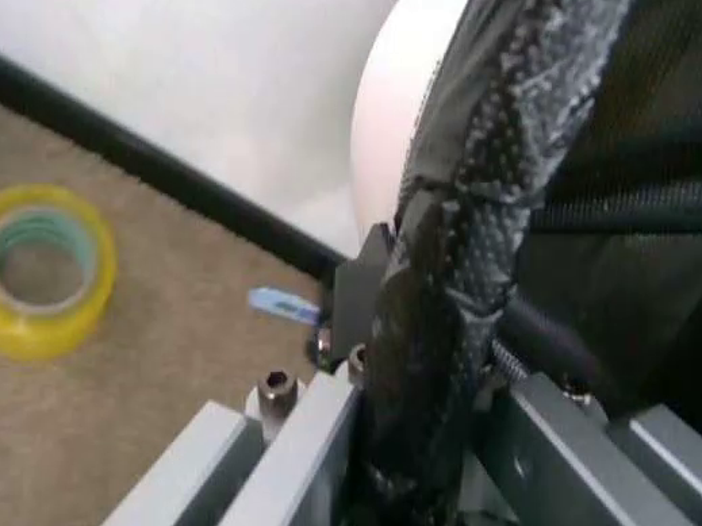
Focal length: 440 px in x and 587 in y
<question>Check whether the distance from the camera to the spot at pixel (x=296, y=450) is below 0.2 meters.
(1) No
(2) Yes</question>
<answer>(2) Yes</answer>
<question>the spot at pixel (x=332, y=3) or the spot at pixel (x=83, y=73) nearer to camera
(1) the spot at pixel (x=332, y=3)
(2) the spot at pixel (x=83, y=73)</question>
<answer>(1) the spot at pixel (x=332, y=3)</answer>
<question>What's the distance to the spot at pixel (x=326, y=114) from the camera position?
(1) 0.238 meters
(2) 0.465 meters</question>
<answer>(2) 0.465 meters</answer>
<question>camera to the spot at pixel (x=206, y=0) distance pls
(1) 0.799 meters
(2) 0.394 meters</question>
<answer>(2) 0.394 meters</answer>
<question>How far is the spot at pixel (x=325, y=88) away from the spot at pixel (x=206, y=0)?
(1) 0.346 meters
(2) 0.076 meters
(3) 0.126 meters
(4) 0.208 meters</question>
<answer>(3) 0.126 meters</answer>
<question>Tell me the distance from the camera to the spot at pixel (x=325, y=88).
(1) 0.742 meters
(2) 1.235 meters
(3) 0.445 meters</question>
<answer>(3) 0.445 meters</answer>
